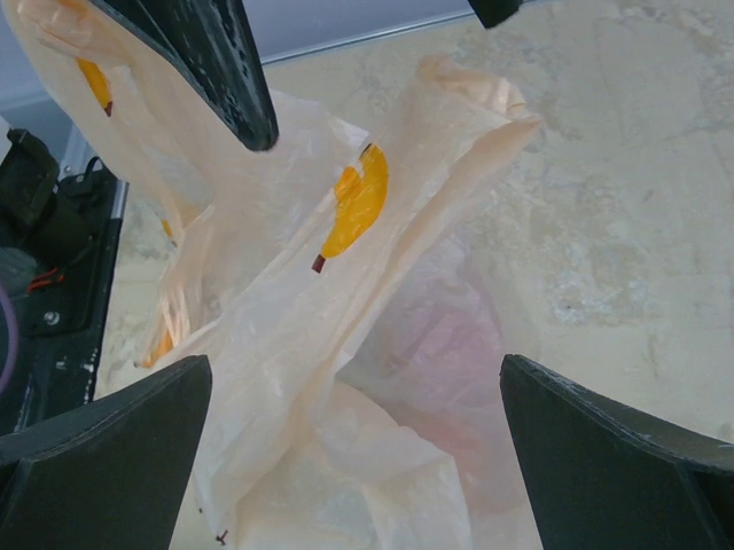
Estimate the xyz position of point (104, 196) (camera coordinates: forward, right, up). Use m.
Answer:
(0.544, -0.290, 0.087)

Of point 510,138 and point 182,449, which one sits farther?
point 510,138

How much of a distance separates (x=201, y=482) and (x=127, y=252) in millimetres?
371

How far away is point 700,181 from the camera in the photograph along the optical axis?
42.8 cm

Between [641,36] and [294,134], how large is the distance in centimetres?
42.0

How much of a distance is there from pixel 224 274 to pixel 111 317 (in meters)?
0.25

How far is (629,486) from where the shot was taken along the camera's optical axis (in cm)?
7.7

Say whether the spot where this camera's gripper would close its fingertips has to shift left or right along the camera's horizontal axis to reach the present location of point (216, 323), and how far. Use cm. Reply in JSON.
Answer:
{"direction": "left", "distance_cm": 6.0}

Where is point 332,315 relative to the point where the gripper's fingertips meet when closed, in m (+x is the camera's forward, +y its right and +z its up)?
(0.028, -0.008, 0.014)

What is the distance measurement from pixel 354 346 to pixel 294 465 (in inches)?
2.96

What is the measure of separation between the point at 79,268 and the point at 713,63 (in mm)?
659

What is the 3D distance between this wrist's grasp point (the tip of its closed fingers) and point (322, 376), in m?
0.03

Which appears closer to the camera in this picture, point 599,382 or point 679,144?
point 599,382

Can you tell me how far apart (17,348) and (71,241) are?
0.377ft

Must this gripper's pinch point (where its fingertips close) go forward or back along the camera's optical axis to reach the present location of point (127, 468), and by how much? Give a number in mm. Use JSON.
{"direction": "back", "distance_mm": 54}

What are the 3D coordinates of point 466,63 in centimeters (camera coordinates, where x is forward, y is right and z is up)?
(54.6, 10.8, 23.1)

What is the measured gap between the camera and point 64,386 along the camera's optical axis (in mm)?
448

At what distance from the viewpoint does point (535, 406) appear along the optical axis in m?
0.12

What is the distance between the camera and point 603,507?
0.09 m

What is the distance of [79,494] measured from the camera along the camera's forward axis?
0.08m

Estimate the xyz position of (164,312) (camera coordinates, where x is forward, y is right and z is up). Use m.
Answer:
(0.271, -0.111, -0.020)

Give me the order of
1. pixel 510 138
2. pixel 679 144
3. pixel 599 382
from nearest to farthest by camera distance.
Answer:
1. pixel 510 138
2. pixel 599 382
3. pixel 679 144

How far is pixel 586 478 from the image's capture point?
9.1 cm

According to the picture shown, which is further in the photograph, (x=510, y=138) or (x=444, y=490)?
(x=444, y=490)

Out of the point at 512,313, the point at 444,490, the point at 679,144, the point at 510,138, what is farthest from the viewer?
the point at 679,144

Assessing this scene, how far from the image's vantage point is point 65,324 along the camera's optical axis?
1.549 ft

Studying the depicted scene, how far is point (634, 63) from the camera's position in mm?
502
